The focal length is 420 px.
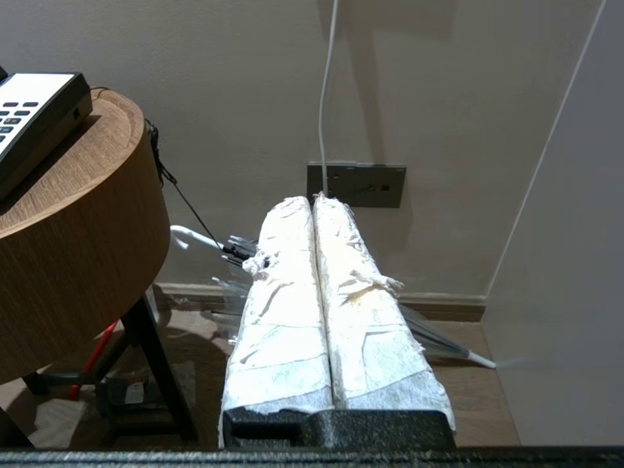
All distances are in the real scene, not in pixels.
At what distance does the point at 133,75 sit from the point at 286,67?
24.9cm

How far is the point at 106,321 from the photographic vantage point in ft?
1.380

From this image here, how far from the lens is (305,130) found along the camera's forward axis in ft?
2.397

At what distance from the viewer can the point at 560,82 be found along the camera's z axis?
2.262 ft

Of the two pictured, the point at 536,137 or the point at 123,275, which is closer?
the point at 123,275

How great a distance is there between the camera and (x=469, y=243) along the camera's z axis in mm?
884

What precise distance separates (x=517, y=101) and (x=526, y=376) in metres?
0.466

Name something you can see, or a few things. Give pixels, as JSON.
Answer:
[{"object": "folded clear umbrella", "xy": [442, 338]}]

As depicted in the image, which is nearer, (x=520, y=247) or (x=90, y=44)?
(x=90, y=44)

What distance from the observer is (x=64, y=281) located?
1.186 feet

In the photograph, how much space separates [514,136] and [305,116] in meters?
0.352

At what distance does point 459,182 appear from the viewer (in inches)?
31.34

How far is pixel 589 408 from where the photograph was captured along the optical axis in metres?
0.599

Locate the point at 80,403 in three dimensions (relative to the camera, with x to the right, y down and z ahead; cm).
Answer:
(-47.2, 34.8, 82.5)

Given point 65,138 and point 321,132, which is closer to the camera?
point 65,138

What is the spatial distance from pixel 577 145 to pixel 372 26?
35.0 cm

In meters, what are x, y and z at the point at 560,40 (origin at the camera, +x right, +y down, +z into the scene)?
(0.359, -0.281, 0.652)

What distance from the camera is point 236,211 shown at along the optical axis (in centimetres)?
84.1
